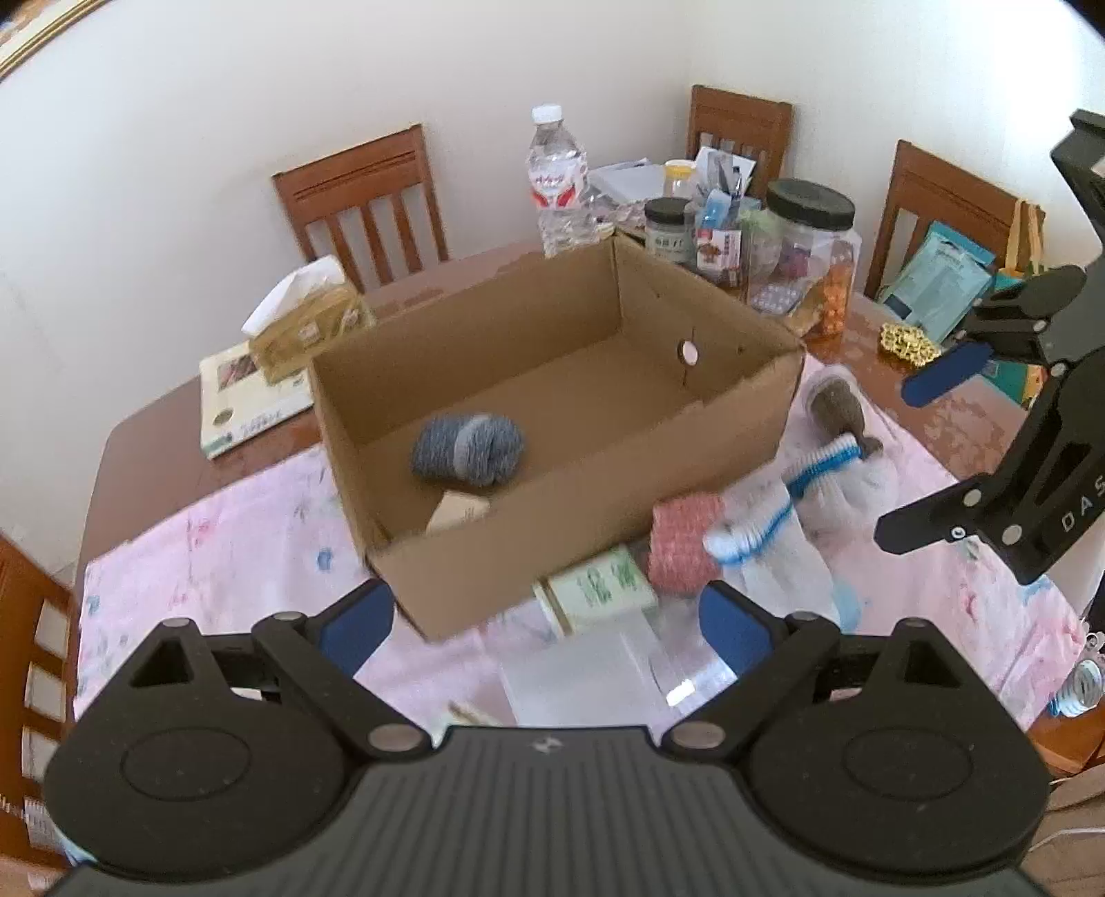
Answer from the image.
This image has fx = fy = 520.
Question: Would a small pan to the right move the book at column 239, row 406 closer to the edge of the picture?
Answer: Yes.

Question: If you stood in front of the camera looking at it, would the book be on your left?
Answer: No.

